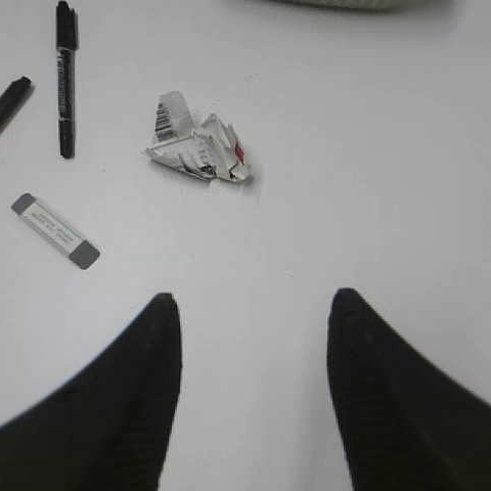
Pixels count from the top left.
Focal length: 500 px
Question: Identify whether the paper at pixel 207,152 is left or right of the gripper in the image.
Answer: Left, as far as I can tell.

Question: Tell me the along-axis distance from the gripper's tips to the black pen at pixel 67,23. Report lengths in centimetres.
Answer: 31.4cm or so.

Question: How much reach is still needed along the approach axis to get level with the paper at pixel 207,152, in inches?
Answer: About 8.8in along the axis.

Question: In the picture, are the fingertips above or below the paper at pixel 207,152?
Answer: In the picture, the fingertips are below the paper at pixel 207,152.

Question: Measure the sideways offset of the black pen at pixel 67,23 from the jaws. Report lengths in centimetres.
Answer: Just about 13.7cm left.

